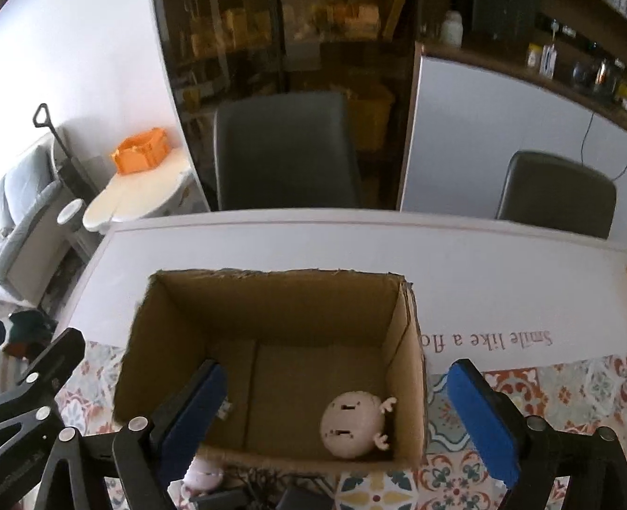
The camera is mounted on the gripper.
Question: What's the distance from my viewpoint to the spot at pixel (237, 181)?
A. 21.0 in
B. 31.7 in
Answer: B. 31.7 in

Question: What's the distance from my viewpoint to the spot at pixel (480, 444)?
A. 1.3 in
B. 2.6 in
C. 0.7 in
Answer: B. 2.6 in

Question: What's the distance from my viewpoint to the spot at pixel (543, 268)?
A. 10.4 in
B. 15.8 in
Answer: B. 15.8 in

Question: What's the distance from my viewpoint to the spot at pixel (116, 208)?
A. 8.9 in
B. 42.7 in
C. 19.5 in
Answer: B. 42.7 in

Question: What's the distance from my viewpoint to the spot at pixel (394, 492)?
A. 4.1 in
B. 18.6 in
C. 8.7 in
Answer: C. 8.7 in

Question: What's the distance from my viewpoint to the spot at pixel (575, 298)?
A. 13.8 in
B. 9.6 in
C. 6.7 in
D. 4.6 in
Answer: A. 13.8 in

